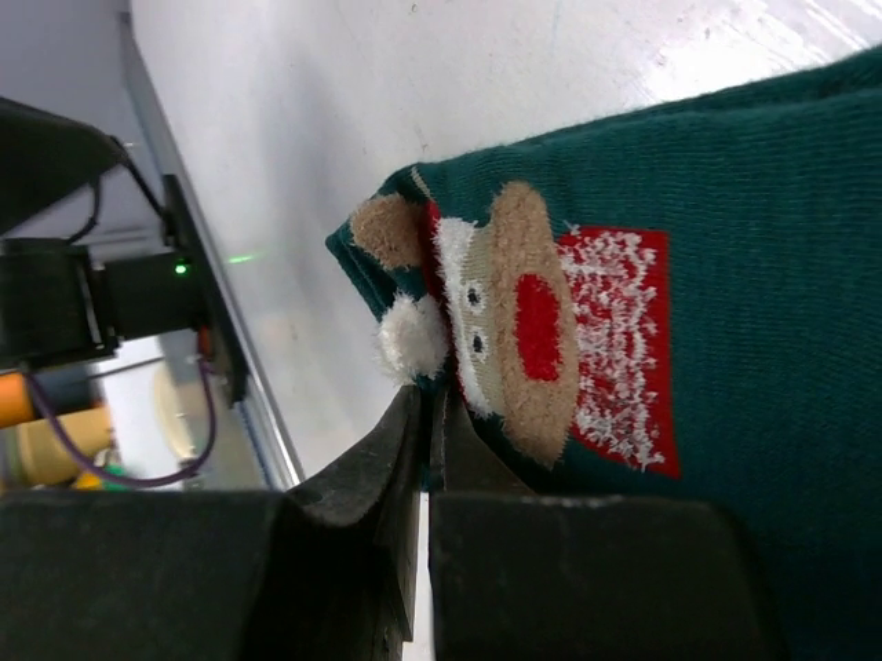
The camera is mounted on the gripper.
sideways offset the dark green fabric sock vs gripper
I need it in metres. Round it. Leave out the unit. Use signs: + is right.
0.04
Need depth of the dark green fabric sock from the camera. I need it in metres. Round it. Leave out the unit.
0.08
